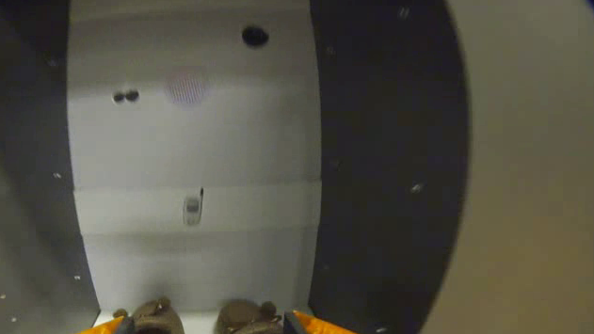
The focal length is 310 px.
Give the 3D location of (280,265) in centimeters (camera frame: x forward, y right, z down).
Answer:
(42.4, -1.9, 16.2)

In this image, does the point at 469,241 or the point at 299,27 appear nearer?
the point at 469,241

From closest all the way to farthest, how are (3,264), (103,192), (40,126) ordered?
(3,264) < (40,126) < (103,192)

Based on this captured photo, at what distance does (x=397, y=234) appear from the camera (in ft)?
0.81

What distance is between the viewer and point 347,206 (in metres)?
0.34

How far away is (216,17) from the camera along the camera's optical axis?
0.35 m

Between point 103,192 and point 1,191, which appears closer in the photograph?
point 1,191

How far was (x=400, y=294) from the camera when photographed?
23.0cm

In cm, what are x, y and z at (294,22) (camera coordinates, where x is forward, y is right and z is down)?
(37.3, 1.0, -22.0)

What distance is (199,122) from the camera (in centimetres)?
36.1

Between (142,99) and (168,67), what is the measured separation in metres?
0.06

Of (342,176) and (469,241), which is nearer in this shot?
(469,241)

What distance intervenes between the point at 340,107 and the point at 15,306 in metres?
0.40

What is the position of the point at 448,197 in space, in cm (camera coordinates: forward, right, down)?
(18.9, 10.4, 2.0)

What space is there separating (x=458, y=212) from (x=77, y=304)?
422 mm

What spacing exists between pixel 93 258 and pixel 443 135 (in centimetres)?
44.0

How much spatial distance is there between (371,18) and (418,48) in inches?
3.01

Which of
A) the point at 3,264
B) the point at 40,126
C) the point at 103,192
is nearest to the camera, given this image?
the point at 3,264

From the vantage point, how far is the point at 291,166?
15.81 inches

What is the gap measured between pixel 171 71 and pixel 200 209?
20.5 cm

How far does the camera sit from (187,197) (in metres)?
0.37

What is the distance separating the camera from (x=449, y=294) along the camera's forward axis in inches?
7.04

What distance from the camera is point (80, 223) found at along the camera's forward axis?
0.33m
